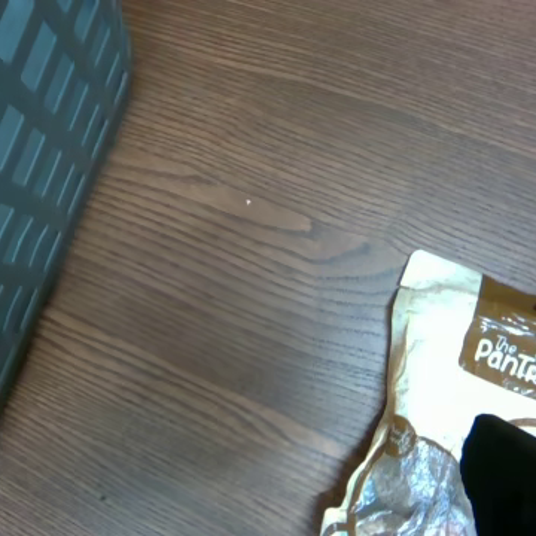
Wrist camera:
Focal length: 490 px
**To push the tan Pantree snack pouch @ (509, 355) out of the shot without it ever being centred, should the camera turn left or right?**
left

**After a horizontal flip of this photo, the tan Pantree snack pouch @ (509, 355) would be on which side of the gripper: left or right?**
left

